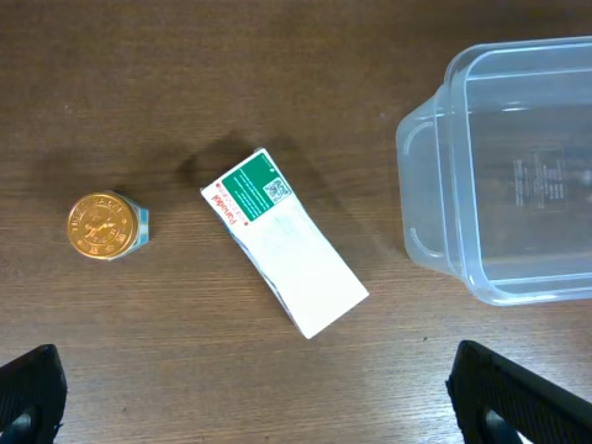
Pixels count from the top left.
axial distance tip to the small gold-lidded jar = 5.5 inches
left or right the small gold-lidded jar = left
